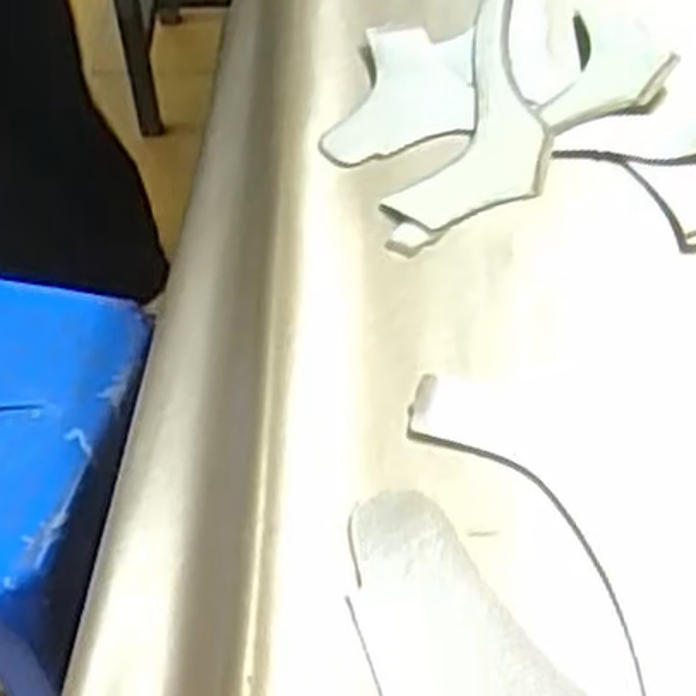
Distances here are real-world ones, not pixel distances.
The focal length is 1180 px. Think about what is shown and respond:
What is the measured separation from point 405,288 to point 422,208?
4.3 cm

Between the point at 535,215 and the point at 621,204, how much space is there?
35 mm

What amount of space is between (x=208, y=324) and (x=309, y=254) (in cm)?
6.2

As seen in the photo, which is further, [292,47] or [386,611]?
[292,47]

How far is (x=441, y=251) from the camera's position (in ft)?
1.60

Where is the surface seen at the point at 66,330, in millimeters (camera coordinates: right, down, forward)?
(-194, -12, 811)

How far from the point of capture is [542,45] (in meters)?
0.56

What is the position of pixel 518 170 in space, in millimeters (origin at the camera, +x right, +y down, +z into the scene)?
(72, -74, 509)

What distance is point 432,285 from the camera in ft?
1.56

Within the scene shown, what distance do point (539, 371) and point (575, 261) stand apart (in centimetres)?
5.4

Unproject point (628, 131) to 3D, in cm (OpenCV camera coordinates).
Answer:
(12.0, -9.2, 51.9)

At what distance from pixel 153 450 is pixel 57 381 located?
298 mm

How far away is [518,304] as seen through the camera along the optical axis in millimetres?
471

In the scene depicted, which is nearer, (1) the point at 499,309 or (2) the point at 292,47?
(1) the point at 499,309

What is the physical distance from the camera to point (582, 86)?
53.2 centimetres

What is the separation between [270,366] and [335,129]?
12.9 centimetres

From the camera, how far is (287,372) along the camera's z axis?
1.463 feet

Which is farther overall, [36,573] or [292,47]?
[36,573]

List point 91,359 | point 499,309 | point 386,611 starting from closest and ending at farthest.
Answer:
point 386,611 < point 499,309 < point 91,359

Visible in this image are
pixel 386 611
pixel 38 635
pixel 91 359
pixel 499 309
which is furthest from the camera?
pixel 91 359

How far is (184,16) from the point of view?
5.038 feet

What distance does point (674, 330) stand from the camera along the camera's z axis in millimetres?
461

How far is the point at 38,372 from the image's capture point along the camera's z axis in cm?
79.4
